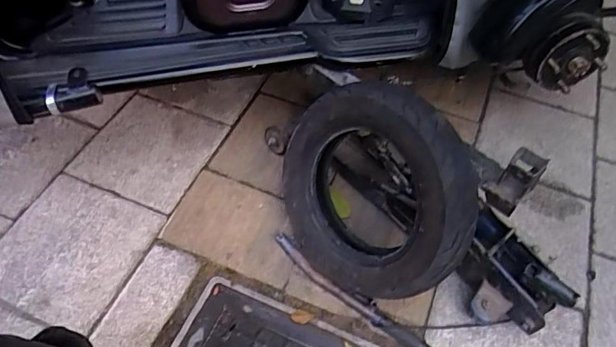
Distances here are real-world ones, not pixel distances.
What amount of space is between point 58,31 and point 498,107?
35.70 inches

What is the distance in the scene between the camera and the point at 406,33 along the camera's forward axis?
2.624 feet

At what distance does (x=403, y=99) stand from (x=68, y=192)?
2.136 feet

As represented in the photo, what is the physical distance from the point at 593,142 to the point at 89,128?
109.4cm

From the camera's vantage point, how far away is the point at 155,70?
72.6 cm

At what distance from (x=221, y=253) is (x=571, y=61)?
0.71 metres

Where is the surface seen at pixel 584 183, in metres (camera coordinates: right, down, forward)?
(0.568, 0.020, 0.945)

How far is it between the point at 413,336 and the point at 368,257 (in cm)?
15.3

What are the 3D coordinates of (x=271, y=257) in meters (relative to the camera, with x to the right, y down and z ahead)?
(-0.065, 0.151, 0.824)

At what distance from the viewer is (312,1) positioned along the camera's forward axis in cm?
81.6

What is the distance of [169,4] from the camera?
82.5 cm

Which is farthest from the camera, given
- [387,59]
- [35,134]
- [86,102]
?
[35,134]

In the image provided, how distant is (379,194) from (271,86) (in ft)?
1.21

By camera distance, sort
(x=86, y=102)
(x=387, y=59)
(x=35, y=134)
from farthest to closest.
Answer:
(x=35, y=134)
(x=387, y=59)
(x=86, y=102)

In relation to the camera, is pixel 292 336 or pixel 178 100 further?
pixel 178 100

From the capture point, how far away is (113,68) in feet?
2.39

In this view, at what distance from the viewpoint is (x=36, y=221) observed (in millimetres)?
838

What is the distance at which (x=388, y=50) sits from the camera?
2.553 ft

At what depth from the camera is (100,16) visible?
81.9 cm

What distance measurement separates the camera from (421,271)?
0.64 metres

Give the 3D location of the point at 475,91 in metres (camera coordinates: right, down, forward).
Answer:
(0.393, -0.193, 1.083)

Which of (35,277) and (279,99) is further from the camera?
(279,99)

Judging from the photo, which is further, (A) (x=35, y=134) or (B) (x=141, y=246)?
(A) (x=35, y=134)
